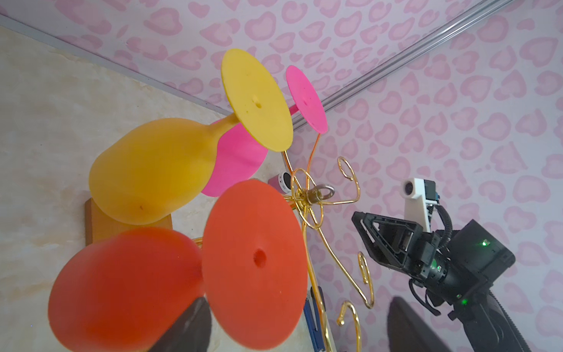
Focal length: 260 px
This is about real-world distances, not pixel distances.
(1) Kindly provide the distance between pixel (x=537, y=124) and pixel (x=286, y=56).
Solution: 663 mm.
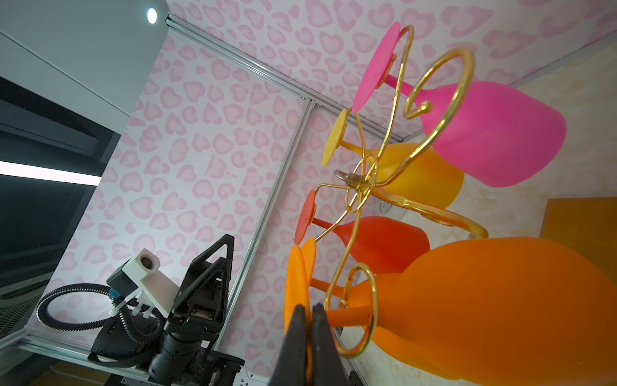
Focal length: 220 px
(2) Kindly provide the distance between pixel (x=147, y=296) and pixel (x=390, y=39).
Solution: 399 mm.
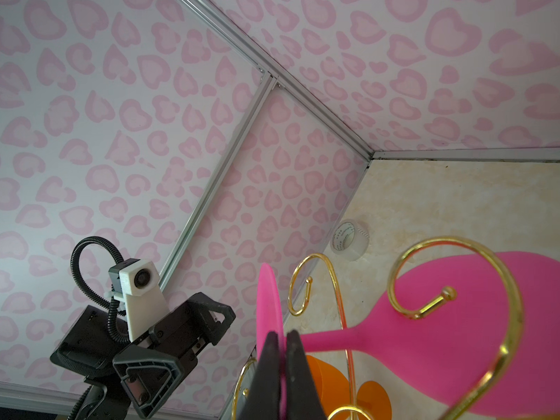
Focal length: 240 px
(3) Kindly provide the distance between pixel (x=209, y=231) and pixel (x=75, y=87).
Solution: 450 mm.
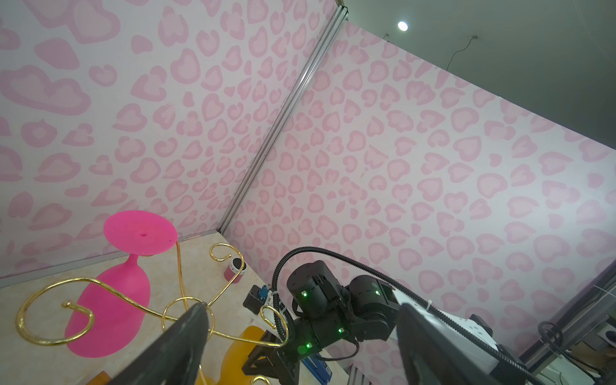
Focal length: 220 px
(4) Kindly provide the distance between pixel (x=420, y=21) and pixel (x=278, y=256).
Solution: 2532 mm.
